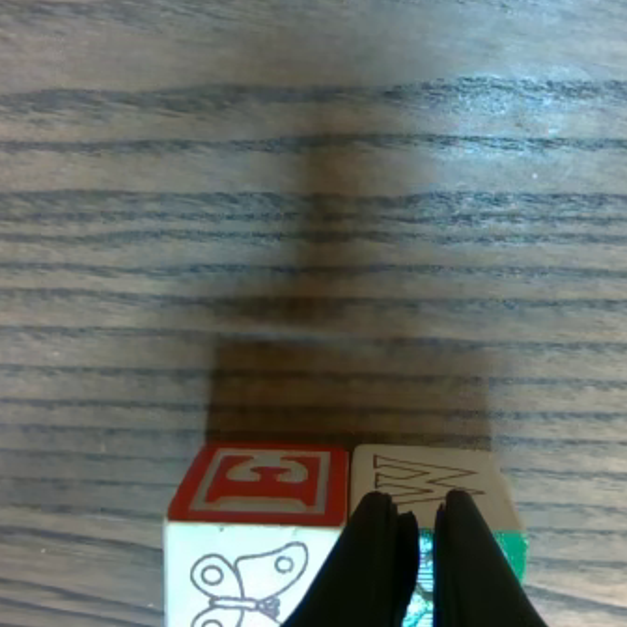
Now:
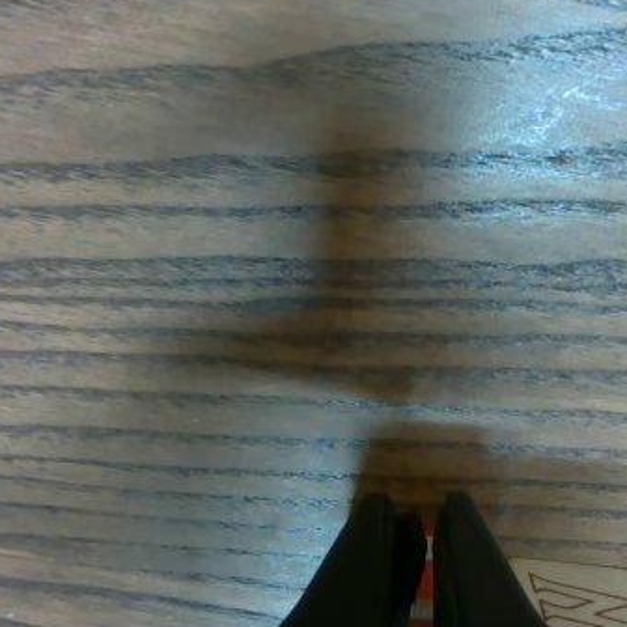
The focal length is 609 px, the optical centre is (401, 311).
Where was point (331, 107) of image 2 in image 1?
[170, 43]
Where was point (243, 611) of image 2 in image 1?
[114, 541]
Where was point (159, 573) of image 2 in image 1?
[29, 507]
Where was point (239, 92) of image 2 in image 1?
[80, 28]
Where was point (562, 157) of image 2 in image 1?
[397, 92]
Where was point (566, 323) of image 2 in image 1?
[409, 254]
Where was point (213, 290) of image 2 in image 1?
[66, 224]
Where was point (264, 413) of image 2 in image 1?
[122, 345]
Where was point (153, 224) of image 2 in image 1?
[3, 160]
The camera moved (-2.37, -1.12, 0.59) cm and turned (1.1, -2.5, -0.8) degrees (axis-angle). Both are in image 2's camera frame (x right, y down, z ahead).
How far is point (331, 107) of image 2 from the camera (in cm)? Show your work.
Match in image 1: (170, 43)
Lens distortion: small
Without the rotation = (170, 43) rotated by (-1.1, 2.5, 0.8) degrees = (205, 58)
Disparity in x = 205 − 331 = -126 px
Pixels from centre = 205 − 401 = -196 px
Depth = (focal length × move right − pixels from centre × move ahead) ÷ disparity = (609 × (-2.37) − (-196) × 0.59) ÷ (-126) = (-1443.33 − (-115.64)) ÷ (-126) = -1327.69 ÷ (-126) = 10.5 cm
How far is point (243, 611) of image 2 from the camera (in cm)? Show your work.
Match in image 1: (114, 541)
Lens distortion: small
Without the rotation = (114, 541) rotated by (-1.1, 2.5, 0.8) degrees = (141, 546)
Disparity in x = 141 − 243 = -102 px
Pixels from centre = 141 − 401 = -260 px
Depth = (focal length × move right − pixels from centre × move ahead) ÷ disparity = (609 × (-2.37) − (-260) × 0.59) ÷ (-102) = (-1443.33 − (-153.4)) ÷ (-102) = -1289.93 ÷ (-102) = 12.6 cm
